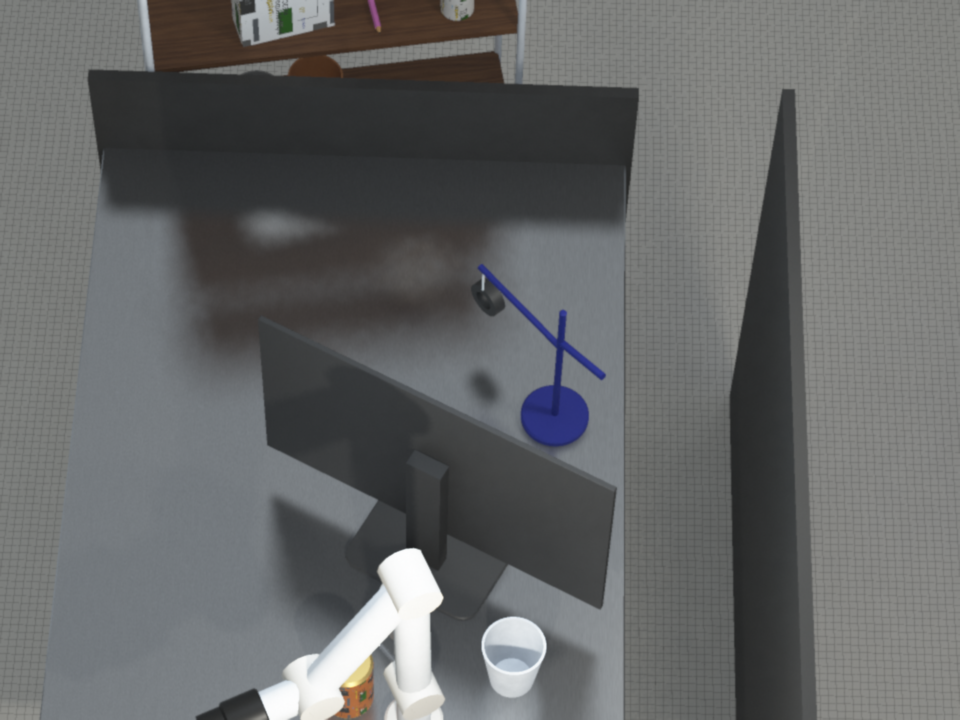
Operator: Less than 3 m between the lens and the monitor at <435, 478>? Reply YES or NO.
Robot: NO
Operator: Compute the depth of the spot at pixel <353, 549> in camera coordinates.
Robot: 4.57 m
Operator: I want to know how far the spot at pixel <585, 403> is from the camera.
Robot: 4.71 m
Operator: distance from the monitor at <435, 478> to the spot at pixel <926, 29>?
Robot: 2.12 m
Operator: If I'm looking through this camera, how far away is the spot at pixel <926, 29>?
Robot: 6.05 m
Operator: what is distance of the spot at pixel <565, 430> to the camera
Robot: 4.68 m
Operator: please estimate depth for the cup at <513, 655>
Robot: 4.48 m
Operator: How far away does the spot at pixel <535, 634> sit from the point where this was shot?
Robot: 4.41 m
